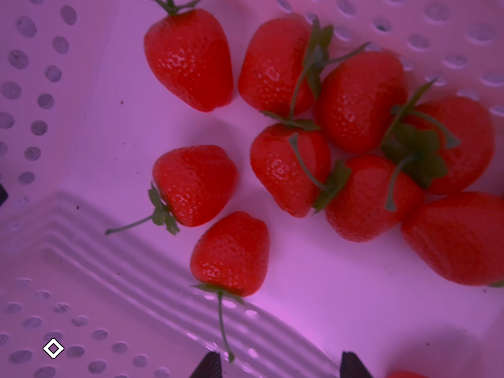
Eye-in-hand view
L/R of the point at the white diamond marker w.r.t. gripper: Left
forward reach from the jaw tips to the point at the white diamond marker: 0.042m
